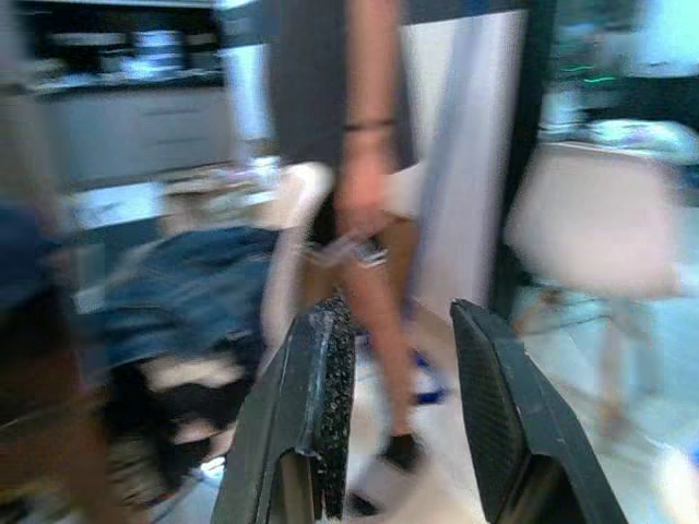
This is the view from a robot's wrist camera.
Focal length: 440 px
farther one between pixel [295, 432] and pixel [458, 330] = Pixel [458, 330]
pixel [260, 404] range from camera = 8 cm
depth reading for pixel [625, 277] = 92 cm
